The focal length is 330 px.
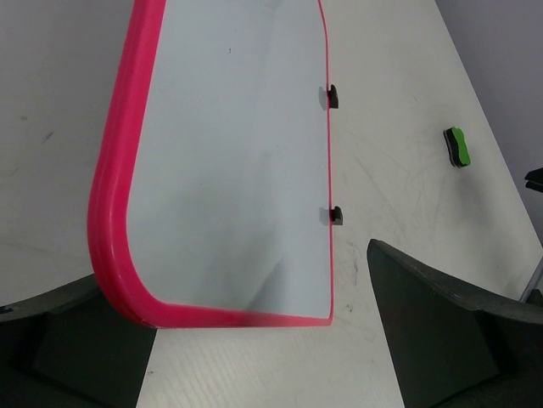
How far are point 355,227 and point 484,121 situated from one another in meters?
0.56

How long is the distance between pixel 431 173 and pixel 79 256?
512 millimetres

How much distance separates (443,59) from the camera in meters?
0.69

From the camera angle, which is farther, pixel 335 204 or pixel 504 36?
pixel 504 36

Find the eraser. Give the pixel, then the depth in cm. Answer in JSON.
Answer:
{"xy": [459, 147], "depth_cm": 59.1}

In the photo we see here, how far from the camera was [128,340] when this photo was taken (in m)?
0.10

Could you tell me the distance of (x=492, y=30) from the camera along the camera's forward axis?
2.463 ft

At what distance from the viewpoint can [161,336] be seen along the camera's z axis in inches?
9.74

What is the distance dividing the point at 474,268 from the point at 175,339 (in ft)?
1.67

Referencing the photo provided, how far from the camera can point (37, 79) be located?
0.24m

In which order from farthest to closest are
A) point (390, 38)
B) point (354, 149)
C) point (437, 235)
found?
point (390, 38)
point (437, 235)
point (354, 149)

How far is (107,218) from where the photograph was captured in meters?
0.08

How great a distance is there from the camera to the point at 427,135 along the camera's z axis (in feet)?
1.86

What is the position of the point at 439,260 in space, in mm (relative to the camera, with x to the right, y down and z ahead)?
(249, 76, 495)

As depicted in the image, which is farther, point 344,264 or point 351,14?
point 351,14

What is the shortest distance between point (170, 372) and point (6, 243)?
0.14m

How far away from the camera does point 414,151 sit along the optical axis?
0.53 metres

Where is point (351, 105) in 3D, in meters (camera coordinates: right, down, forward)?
(0.108, -0.143, 0.459)
